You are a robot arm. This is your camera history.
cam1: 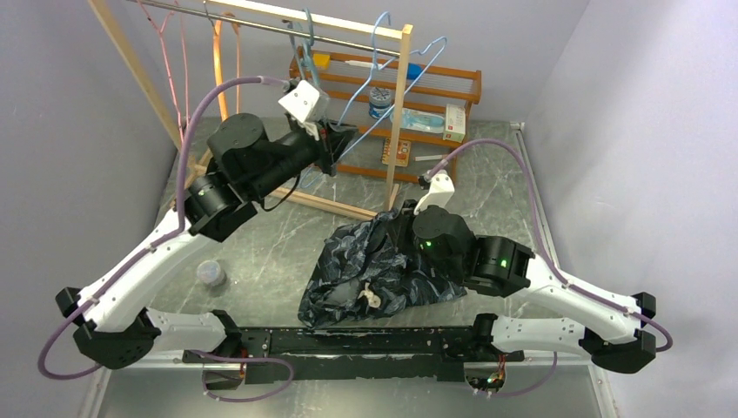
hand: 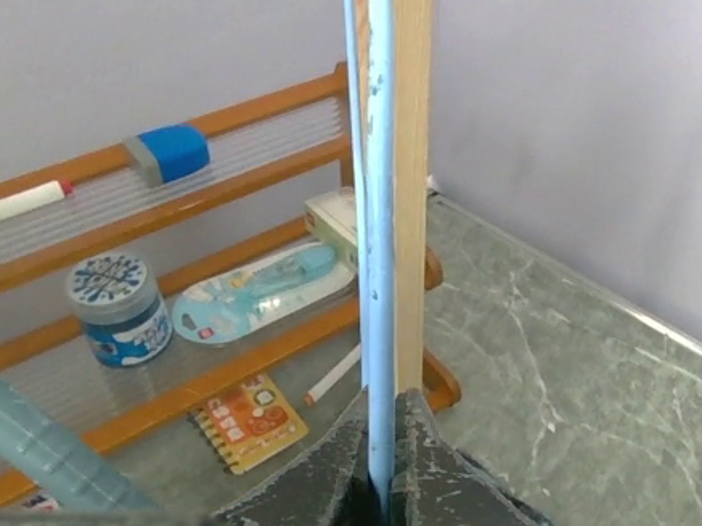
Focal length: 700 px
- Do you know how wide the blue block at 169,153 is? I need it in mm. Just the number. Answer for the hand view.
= 53
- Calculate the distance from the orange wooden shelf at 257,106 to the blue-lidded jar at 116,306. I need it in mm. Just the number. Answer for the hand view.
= 196
